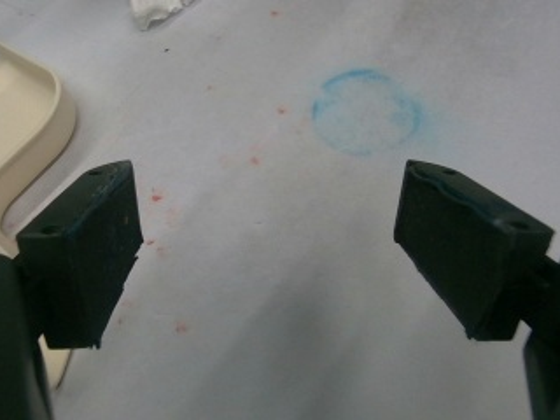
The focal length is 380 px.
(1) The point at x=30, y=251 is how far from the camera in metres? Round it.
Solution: 0.07
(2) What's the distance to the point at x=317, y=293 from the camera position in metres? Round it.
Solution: 0.13
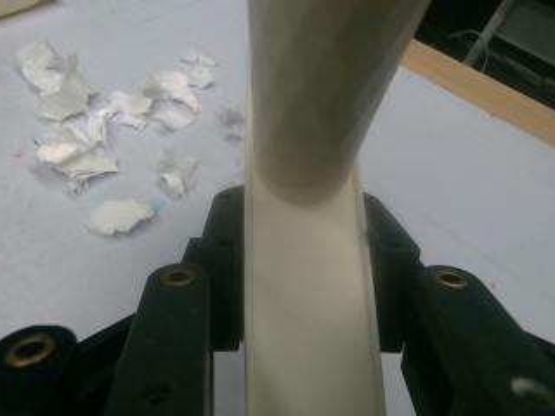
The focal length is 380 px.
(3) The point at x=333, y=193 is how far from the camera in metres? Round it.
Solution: 0.09
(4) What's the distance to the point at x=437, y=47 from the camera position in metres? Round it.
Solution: 1.60
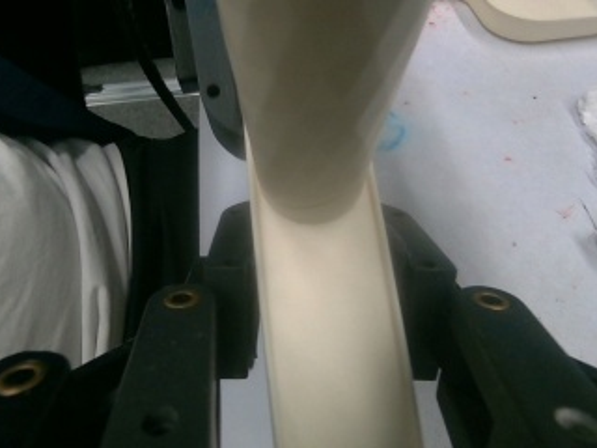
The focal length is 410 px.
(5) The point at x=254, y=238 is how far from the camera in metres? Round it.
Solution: 0.09
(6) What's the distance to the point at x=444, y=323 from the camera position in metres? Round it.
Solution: 0.08
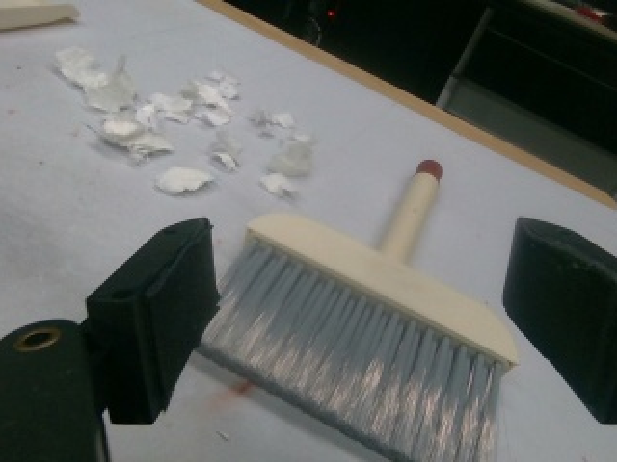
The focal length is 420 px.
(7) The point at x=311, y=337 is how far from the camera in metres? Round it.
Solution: 0.21
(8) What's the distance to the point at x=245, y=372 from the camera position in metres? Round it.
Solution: 0.19
